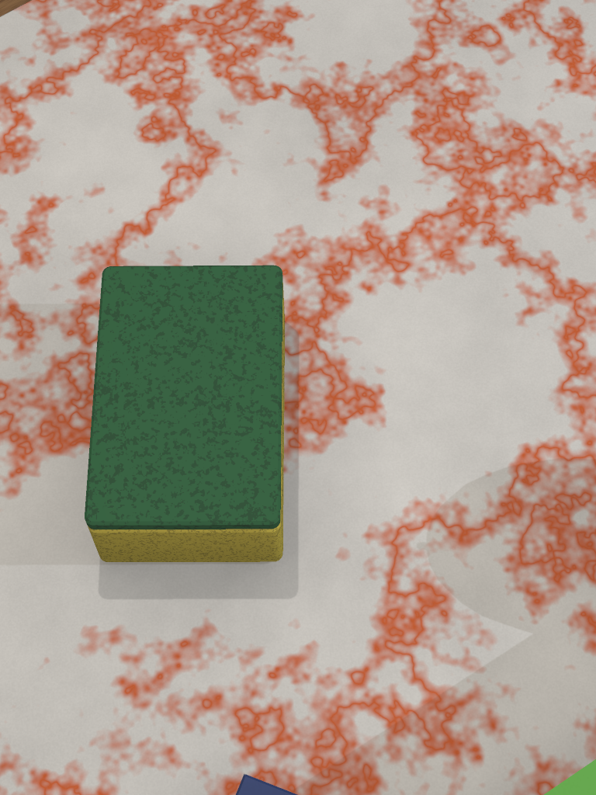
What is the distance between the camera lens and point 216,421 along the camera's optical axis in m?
0.509

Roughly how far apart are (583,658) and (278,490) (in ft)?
0.401

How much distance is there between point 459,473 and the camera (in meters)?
0.541

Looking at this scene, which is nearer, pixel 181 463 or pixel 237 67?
pixel 181 463

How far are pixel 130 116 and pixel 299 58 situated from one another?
0.253 ft

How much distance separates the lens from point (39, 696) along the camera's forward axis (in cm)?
50.7

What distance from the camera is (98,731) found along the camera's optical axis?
19.74 inches

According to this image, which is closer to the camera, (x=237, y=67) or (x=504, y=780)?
(x=504, y=780)

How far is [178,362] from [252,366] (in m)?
0.027

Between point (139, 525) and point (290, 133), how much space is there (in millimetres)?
199

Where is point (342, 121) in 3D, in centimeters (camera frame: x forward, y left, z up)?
(61.3, -1.9, 11.5)

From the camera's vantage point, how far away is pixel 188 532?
0.499 m

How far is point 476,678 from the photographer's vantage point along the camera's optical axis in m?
0.507

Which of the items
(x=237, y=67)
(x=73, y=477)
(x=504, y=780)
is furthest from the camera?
(x=237, y=67)

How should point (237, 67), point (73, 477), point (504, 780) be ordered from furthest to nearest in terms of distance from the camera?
point (237, 67) > point (73, 477) > point (504, 780)

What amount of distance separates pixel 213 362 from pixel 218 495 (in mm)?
51

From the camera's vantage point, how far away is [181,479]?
0.500 m

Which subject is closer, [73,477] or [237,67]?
[73,477]

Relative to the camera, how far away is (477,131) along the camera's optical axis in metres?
0.610

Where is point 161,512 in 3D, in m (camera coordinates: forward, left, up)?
(0.494, 0.046, -0.039)

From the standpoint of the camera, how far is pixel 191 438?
0.506 meters

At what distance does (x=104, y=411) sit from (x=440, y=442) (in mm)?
127

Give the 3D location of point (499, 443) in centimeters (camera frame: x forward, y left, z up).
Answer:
(54.7, -7.5, -1.7)
